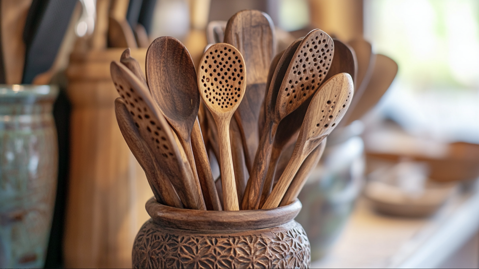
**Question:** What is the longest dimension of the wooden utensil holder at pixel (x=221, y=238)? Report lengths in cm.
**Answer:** ~14.9cm

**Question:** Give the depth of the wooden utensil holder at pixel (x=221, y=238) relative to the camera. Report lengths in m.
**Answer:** ~0.512m

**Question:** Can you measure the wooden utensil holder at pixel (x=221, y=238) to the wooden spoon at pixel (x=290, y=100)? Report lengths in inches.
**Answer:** ~5.7in

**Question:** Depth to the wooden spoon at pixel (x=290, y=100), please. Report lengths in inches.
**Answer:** ~22.1in

